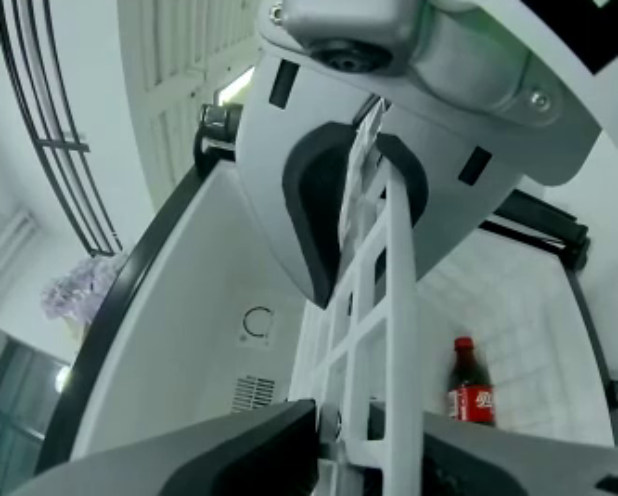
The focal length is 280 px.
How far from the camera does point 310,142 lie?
3.66 inches

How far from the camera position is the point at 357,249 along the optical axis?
0.125 meters

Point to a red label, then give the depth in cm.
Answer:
(476, 404), 28.1 cm

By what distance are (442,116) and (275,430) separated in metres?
0.109

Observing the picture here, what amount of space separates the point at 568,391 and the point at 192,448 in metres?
0.338

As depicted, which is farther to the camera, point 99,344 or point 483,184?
point 99,344

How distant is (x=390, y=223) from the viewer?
0.106m

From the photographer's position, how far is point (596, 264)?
0.804 feet

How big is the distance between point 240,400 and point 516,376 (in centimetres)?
34.9

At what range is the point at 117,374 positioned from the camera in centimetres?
14.7

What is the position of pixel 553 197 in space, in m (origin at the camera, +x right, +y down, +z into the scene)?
(0.363, -0.083, 0.328)

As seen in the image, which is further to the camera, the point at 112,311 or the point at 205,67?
the point at 205,67

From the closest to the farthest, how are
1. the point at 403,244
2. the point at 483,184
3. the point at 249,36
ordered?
the point at 483,184 → the point at 403,244 → the point at 249,36

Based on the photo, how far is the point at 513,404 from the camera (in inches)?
10.17

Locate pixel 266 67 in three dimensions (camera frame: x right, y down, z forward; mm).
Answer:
(-15, -58, 83)

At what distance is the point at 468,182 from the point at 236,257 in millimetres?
296

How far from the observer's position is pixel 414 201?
0.096 meters

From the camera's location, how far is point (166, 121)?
2302 mm
